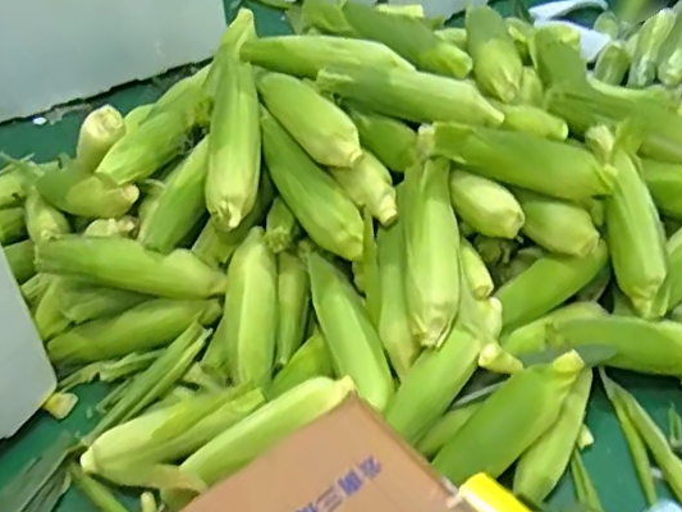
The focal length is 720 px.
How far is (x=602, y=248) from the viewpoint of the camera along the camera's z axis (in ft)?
2.800

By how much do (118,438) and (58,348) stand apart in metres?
0.188

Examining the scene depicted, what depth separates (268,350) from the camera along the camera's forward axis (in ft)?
2.705

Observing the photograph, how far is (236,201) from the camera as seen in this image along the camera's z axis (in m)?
0.818

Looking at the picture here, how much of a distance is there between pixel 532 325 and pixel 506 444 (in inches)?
6.35

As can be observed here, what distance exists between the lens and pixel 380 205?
2.751 ft

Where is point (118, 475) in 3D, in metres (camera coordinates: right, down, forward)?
(-0.231, 0.227, 0.740)

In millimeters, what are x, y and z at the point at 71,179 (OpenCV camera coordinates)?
(-351, -99, 927)

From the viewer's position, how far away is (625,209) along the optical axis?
83.6 cm

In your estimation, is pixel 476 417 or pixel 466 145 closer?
pixel 476 417

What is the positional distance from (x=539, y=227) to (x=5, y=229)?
72.8 centimetres

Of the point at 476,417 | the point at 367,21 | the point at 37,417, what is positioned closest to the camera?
the point at 476,417

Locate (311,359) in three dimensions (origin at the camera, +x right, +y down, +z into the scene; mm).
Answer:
(-34, 119, 829)

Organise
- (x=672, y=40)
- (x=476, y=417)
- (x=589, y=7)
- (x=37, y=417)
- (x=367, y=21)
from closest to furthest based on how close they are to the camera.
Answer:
(x=476, y=417)
(x=37, y=417)
(x=367, y=21)
(x=672, y=40)
(x=589, y=7)

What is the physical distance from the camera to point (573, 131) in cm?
91.1

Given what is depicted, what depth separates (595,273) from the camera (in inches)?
34.40

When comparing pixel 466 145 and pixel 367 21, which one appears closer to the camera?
pixel 466 145

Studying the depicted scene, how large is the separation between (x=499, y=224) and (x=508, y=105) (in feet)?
0.601

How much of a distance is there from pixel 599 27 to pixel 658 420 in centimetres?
100.7

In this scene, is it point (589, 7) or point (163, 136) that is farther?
point (589, 7)

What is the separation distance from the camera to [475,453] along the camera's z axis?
0.740m

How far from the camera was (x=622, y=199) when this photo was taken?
2.745 ft

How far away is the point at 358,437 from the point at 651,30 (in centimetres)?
114.2
